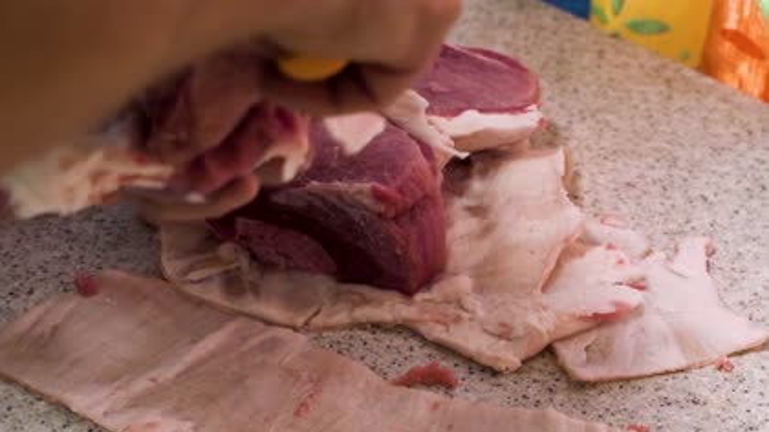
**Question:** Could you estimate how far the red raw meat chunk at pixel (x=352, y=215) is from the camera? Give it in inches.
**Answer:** 52.1 inches

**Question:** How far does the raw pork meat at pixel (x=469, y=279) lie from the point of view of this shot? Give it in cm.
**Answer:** 135.5 centimetres

